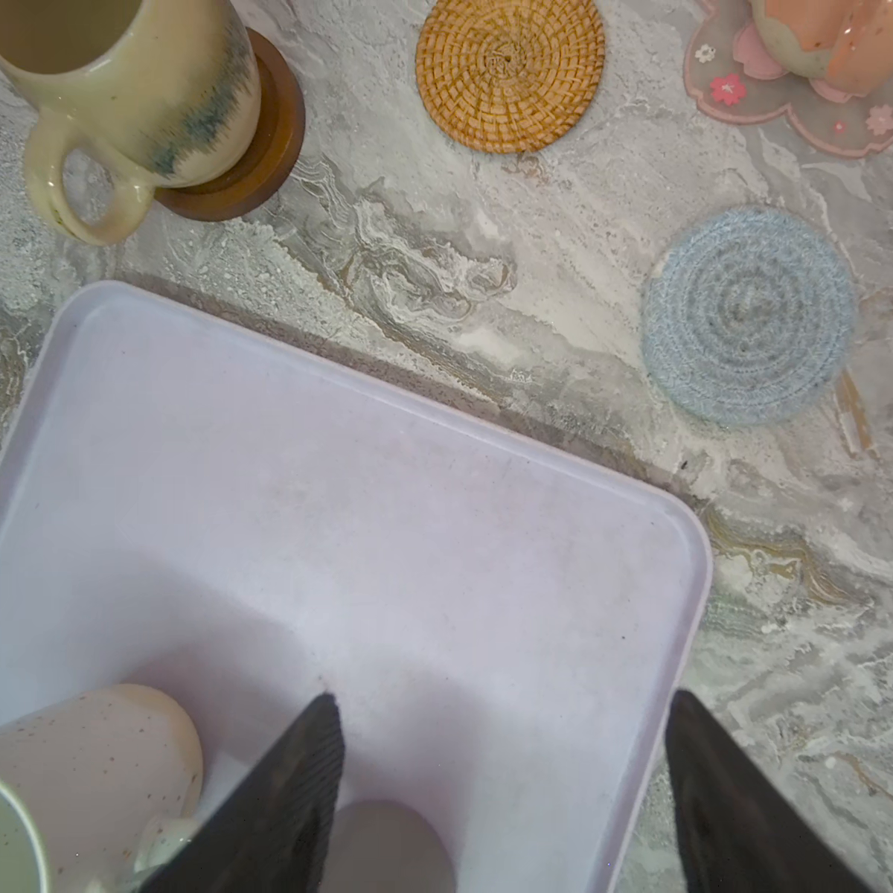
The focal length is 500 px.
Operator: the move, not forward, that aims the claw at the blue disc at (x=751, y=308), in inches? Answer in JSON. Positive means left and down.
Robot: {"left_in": -5.1, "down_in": -1.1}
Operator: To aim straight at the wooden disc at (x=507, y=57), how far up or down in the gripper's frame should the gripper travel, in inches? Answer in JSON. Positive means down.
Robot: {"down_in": -5.5}
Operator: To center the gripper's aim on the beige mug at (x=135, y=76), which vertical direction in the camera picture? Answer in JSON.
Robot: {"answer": "up"}
